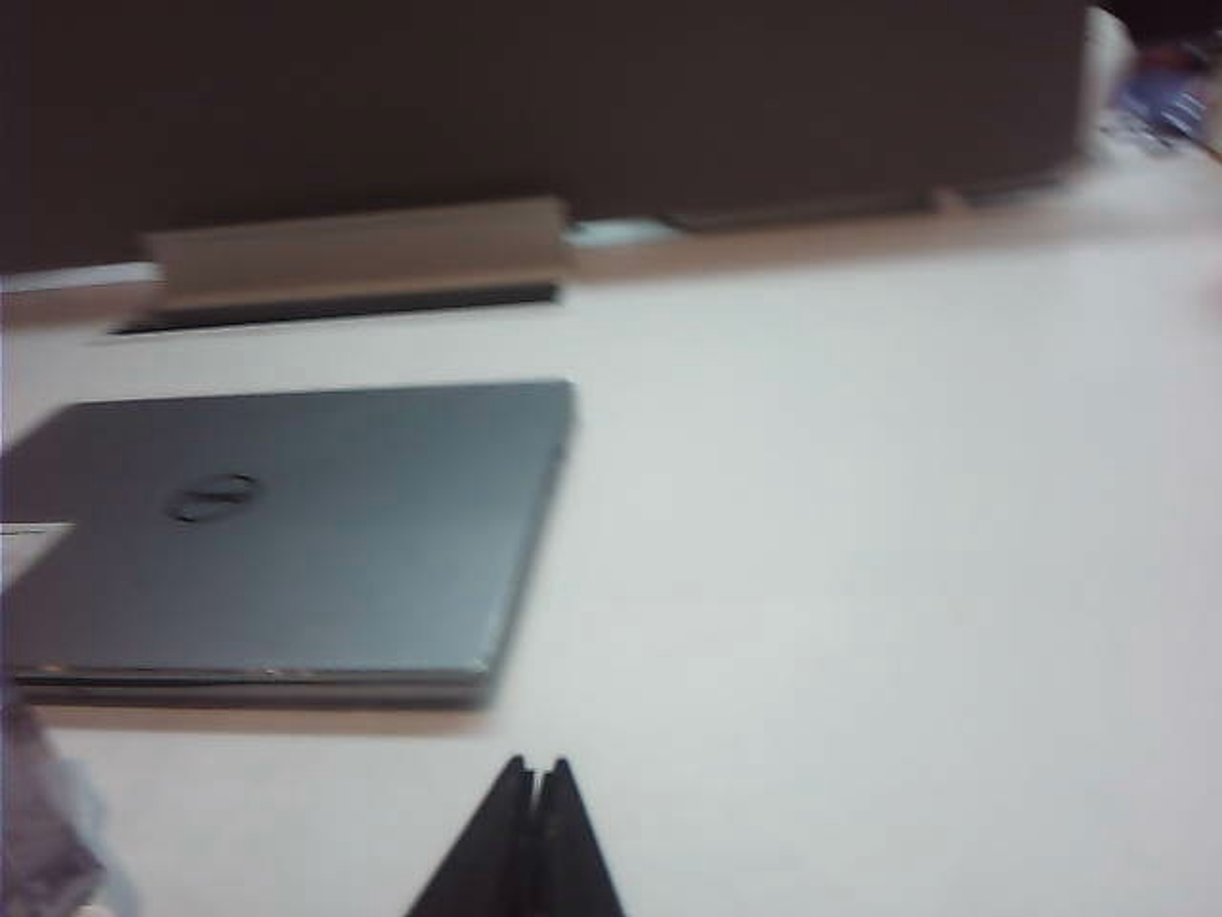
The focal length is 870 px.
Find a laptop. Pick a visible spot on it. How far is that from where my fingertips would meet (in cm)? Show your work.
Where the fingertips would meet: pixel (540, 794), depth ~ 9.6 cm
Laptop: pixel (298, 545), depth ~ 37.9 cm
Ahead = object depth - fingertip depth = 37.9 - 9.6 = 28.3 cm
Right of the fingertips ~ -13.2 cm
Down from the fingertips ~ 0.2 cm
Total distance = sqrt(ahead**2 + right**2 + down**2) = sqrt(28.3**2 + (-13.2)**2 + 0.2**2) = 31.2 cm
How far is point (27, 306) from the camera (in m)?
0.803
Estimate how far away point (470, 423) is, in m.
0.460
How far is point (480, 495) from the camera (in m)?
0.398
